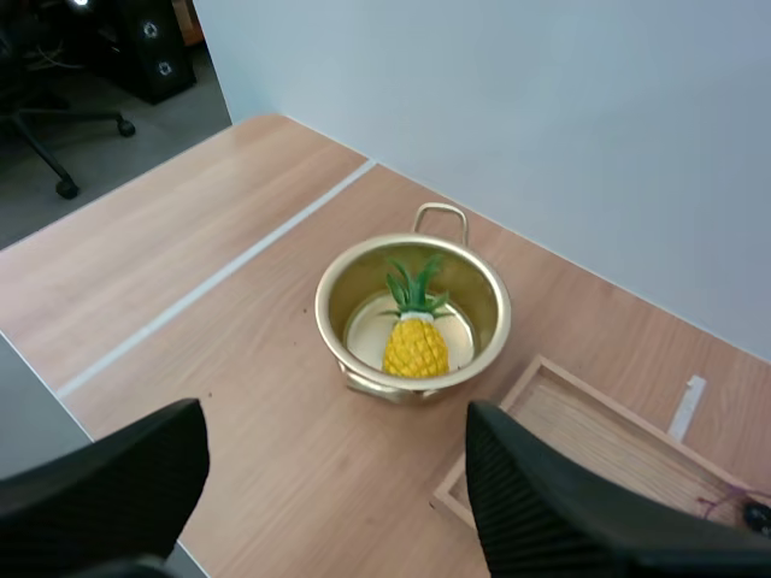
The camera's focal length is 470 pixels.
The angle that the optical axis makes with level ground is 51°.
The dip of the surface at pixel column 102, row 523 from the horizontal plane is 88°.
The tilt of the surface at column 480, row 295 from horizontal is 80°.
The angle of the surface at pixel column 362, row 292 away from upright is 15°.
